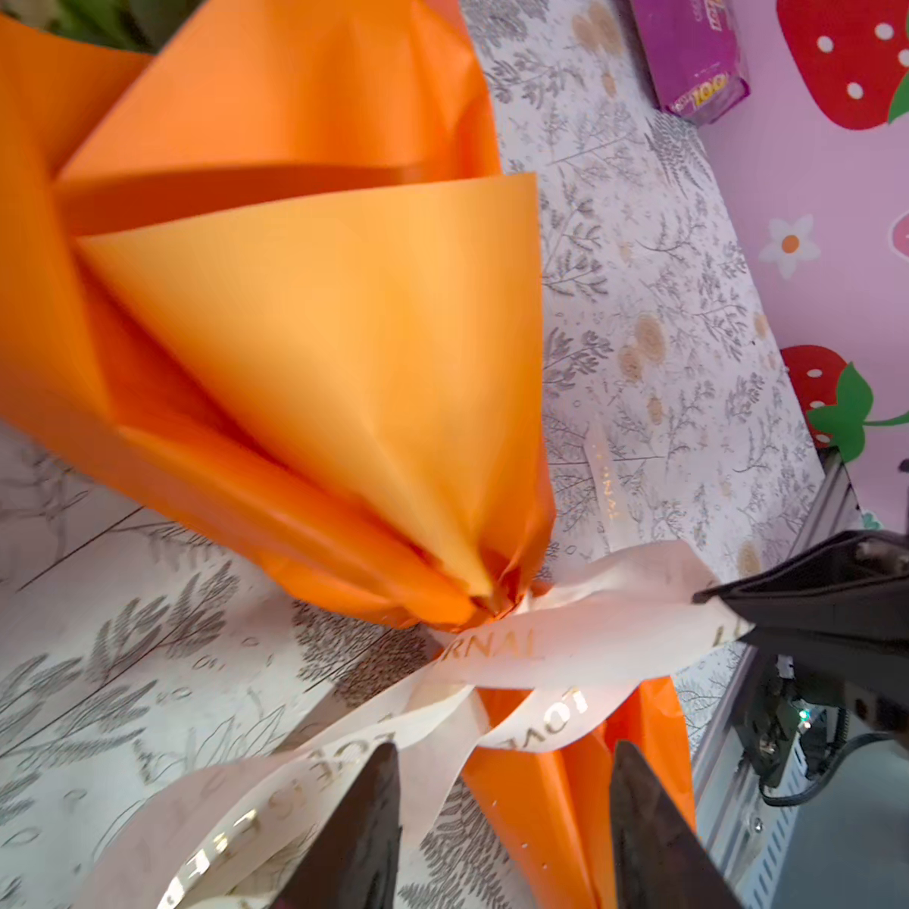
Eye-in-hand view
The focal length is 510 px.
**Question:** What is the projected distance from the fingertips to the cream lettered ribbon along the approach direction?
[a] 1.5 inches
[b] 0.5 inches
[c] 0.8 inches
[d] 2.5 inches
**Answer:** d

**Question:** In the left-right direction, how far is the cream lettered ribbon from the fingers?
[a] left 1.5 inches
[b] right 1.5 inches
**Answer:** b

